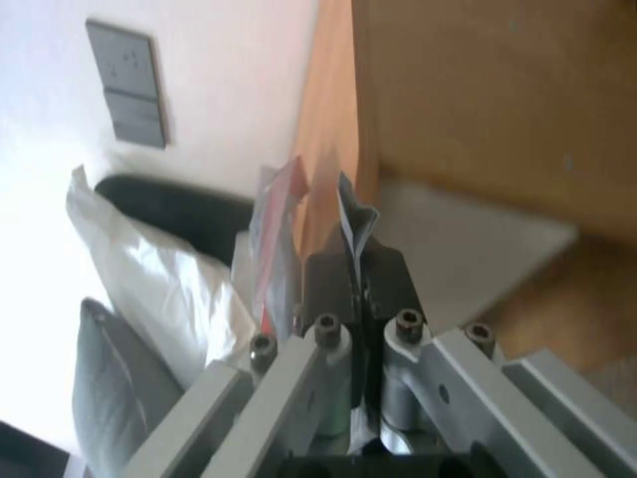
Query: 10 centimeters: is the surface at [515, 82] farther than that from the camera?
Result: yep
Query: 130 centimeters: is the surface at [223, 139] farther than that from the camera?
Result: nope
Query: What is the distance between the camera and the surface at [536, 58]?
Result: Roughly 27.5 centimeters.
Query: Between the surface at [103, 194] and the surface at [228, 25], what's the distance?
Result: Estimated: 41.5 centimeters.
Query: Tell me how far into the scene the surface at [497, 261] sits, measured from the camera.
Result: Its depth is about 24.7 centimeters.
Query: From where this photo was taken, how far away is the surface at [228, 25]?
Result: It's about 46.8 centimeters away.
